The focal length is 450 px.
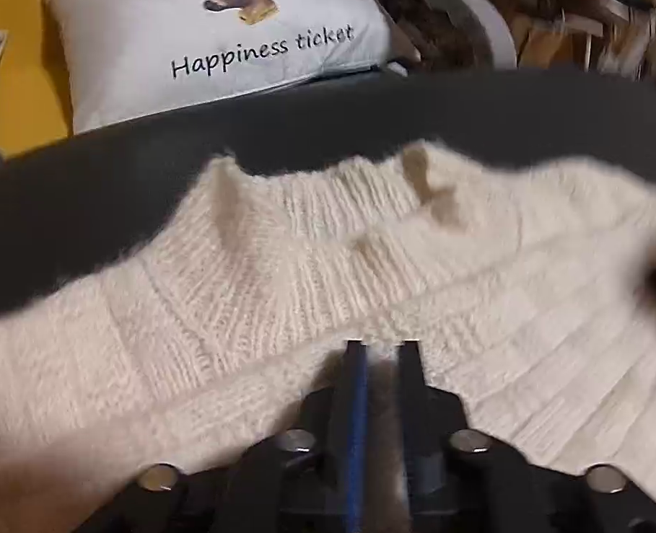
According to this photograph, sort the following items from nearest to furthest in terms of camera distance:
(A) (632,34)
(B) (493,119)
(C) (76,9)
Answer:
(B) (493,119) < (C) (76,9) < (A) (632,34)

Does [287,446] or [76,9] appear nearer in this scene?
[287,446]

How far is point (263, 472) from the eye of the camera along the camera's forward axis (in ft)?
0.245

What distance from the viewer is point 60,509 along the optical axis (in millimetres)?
98

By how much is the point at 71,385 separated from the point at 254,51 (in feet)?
1.679

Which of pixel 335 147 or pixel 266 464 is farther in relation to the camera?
pixel 335 147

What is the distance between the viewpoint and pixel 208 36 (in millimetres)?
493

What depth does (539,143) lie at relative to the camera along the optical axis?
289 millimetres

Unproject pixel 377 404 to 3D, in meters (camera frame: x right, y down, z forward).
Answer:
(0.015, 0.044, 0.134)

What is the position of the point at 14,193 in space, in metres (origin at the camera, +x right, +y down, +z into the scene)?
(-0.162, -0.033, 0.183)

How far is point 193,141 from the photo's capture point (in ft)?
0.743

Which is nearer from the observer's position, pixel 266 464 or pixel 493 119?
pixel 266 464

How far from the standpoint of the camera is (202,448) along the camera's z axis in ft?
0.388

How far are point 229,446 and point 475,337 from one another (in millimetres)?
93

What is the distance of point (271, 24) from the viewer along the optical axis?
531 millimetres

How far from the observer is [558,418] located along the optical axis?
133 mm

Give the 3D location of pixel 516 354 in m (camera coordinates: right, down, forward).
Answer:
(0.069, 0.034, 0.152)

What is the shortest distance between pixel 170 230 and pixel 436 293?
104mm

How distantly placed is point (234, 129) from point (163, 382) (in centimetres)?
15.5

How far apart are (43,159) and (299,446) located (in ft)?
0.693

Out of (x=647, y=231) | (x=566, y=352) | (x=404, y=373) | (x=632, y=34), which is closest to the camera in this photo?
(x=404, y=373)

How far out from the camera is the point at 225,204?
0.165m

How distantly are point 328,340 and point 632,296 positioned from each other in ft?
0.497
